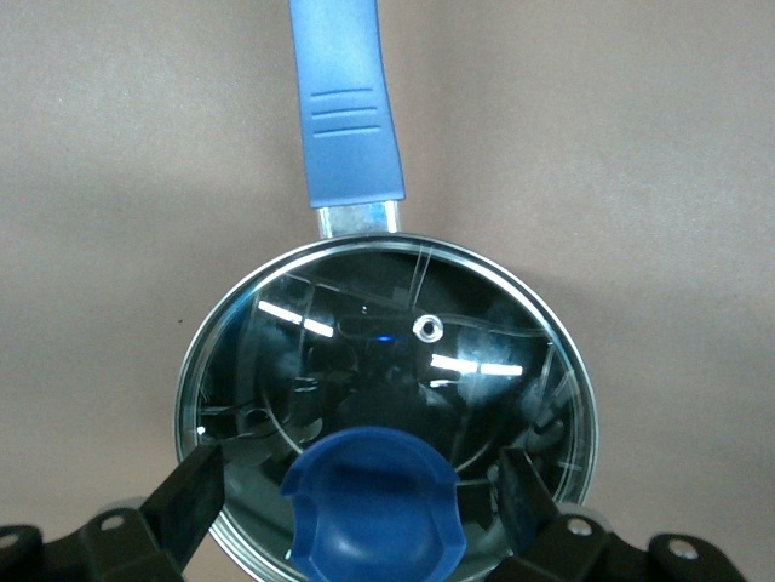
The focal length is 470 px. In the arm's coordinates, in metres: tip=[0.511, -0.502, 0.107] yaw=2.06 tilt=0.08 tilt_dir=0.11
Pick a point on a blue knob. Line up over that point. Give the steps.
Blue knob: pixel (372, 506)
Going straight down, the gripper lands at: (361, 473)
Offset right in the image ≈ 0.004 m
Offset up in the image ≈ -0.002 m
Image right, in the arm's axes = (cos(yaw), sin(yaw)) = (cos(2.06), sin(2.06)) = (-0.470, 0.883)
Image up, in the arm's axes = (-sin(yaw), cos(yaw)) = (-0.883, -0.470)
Move = offset right × image right + offset up × image up = 0.004 × (-0.470, 0.883) + (-0.002) × (-0.883, -0.470) = (0.000, 0.004) m
New position = tip + move = (0.511, -0.502) + (0.000, 0.004) = (0.511, -0.498) m
Distance to move = √(0.000² + 0.004²) = 0.004 m
Lined up to begin with (within 0.02 m)? 0.004 < 0.02, so yes
